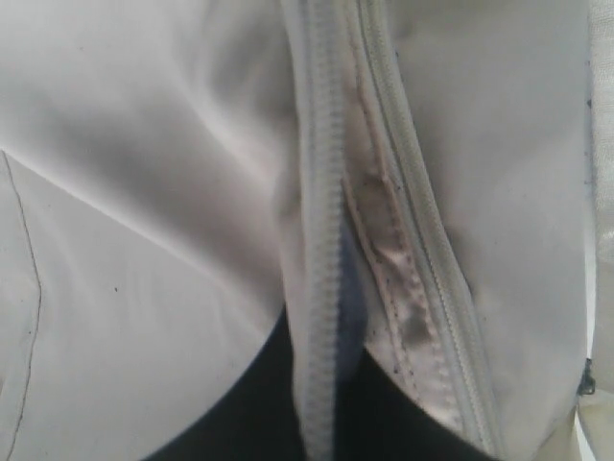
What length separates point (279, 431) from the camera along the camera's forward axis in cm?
6.5

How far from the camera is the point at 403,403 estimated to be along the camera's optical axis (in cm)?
7.4

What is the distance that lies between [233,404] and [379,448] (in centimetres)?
2.4

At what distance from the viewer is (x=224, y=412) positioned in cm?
7.1

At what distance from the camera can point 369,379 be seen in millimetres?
81

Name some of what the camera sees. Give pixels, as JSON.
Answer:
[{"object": "grey zipper tape", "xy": [322, 240]}]

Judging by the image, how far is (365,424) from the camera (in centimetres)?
6.7

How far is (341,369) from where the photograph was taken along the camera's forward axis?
0.274 ft

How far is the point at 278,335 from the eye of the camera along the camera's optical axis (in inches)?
3.80

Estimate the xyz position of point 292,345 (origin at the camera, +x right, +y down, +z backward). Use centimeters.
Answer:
(-0.3, 2.6, -9.2)

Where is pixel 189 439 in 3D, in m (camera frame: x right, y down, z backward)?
(-0.015, 0.031, -0.064)

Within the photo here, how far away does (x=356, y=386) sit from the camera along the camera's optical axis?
7.9cm
